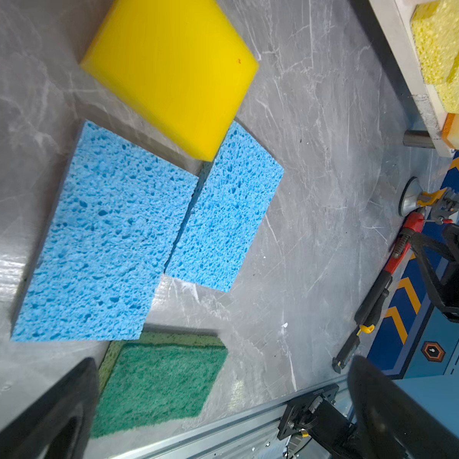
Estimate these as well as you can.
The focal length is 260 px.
1. Euclidean distance, fingertips → the yellow foam sponge near (168, 53), in mm? Return JSON.
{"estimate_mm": 146}
